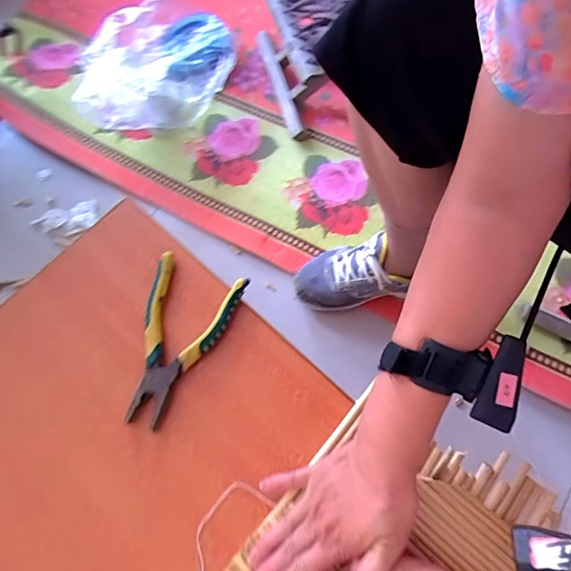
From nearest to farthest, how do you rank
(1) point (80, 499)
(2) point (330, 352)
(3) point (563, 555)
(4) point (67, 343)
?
1. (3) point (563, 555)
2. (1) point (80, 499)
3. (4) point (67, 343)
4. (2) point (330, 352)

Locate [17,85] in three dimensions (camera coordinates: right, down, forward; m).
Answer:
(-0.512, -0.382, 0.801)

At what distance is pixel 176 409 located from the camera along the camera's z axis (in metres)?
0.43

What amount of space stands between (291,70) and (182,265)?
1.742 ft

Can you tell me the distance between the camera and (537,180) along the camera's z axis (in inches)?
10.93

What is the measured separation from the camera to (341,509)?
0.34 m

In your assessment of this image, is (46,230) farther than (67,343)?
Yes

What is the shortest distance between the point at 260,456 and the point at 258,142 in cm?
59.1

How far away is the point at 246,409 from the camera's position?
43.3 cm

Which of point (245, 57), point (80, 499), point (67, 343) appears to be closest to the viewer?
point (80, 499)

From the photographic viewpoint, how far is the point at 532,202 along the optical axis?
0.29 m

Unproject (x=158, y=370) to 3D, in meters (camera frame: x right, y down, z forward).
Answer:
(-0.132, 0.088, 0.436)

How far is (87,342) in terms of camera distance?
46.8 cm

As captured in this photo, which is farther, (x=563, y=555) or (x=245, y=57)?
(x=245, y=57)

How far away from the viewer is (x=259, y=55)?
87.7 cm

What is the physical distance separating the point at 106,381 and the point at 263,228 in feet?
1.26

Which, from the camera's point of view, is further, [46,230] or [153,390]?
[46,230]

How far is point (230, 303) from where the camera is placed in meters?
0.46

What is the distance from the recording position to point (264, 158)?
0.79 metres

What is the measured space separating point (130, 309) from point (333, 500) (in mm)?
295

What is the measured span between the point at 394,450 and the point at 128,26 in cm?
88.2

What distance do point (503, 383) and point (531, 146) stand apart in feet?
0.56

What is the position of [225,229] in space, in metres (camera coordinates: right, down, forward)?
(-0.106, -0.099, 0.743)
